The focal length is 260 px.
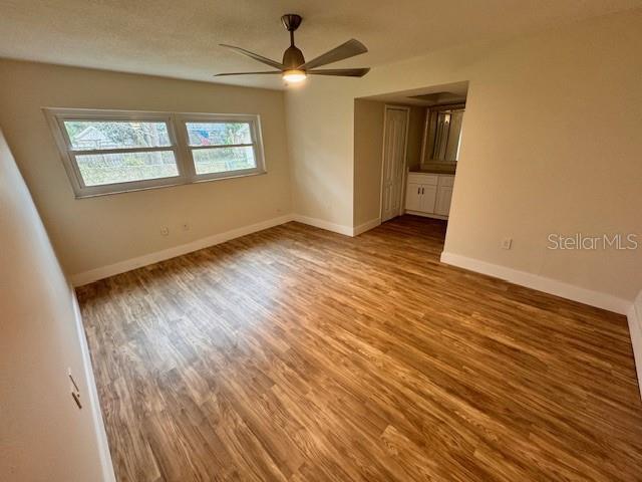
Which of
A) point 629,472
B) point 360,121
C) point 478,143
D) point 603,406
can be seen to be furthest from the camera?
point 360,121

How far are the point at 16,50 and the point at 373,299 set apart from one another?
391 centimetres

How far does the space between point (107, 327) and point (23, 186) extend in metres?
1.46

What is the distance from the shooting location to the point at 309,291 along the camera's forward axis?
2.88m

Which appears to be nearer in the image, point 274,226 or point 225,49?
point 225,49

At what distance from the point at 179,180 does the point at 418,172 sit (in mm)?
4226

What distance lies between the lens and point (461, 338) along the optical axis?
216cm

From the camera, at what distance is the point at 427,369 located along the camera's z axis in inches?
74.8

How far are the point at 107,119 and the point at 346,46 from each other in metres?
3.06

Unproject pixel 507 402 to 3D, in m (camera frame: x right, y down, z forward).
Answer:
(1.20, 1.04, 1.65)

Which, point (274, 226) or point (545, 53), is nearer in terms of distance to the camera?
point (545, 53)

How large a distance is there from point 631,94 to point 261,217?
458cm

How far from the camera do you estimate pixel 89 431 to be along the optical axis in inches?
49.3

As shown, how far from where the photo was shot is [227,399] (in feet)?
5.67

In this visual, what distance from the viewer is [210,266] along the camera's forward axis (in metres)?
3.51

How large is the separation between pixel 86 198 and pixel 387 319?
3640 millimetres

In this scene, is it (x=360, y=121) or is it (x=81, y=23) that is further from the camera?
(x=360, y=121)

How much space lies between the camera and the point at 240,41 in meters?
2.26

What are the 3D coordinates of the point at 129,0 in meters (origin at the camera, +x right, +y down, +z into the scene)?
(-1.16, -1.45, 1.55)

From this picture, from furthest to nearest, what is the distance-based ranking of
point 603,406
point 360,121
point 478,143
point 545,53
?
1. point 360,121
2. point 478,143
3. point 545,53
4. point 603,406

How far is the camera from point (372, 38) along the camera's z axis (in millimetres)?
2275

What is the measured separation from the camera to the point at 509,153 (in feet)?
8.56

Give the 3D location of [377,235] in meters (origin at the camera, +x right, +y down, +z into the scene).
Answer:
(0.97, -0.09, 4.40)
